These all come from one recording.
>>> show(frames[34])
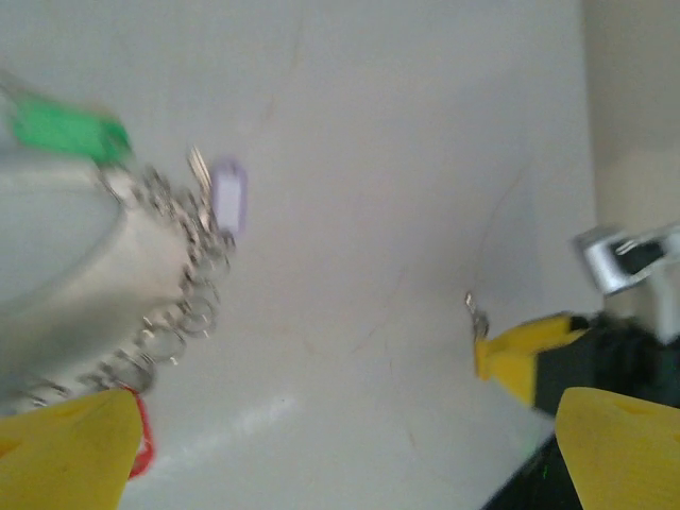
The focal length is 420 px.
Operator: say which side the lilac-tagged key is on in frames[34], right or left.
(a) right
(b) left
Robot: (b) left
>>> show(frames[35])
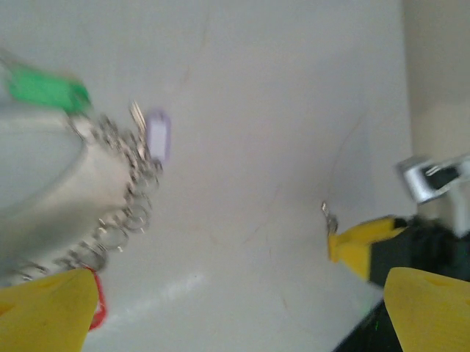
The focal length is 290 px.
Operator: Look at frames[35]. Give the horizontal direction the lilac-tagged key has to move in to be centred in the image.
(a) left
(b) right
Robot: (b) right
